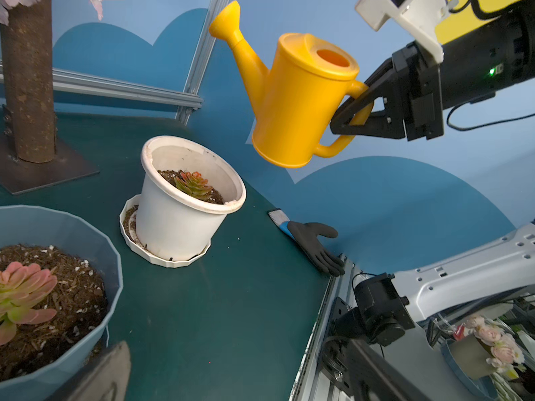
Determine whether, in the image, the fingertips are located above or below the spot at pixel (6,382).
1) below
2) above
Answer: 2
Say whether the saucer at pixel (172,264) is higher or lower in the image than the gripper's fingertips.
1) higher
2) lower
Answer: 1
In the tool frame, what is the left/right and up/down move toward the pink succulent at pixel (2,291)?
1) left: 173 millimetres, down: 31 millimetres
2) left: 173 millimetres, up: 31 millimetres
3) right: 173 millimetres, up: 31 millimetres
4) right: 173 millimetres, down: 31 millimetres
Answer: 1
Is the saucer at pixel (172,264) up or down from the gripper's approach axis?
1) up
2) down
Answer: 2
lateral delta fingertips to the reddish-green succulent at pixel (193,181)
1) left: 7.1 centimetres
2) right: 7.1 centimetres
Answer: 1
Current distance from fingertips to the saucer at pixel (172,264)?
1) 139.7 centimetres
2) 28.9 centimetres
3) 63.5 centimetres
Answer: 2
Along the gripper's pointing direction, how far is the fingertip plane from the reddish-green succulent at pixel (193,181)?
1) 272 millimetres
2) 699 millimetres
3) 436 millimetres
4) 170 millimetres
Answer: 1
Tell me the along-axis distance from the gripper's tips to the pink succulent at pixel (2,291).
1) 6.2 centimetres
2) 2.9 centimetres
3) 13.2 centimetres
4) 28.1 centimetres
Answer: 1
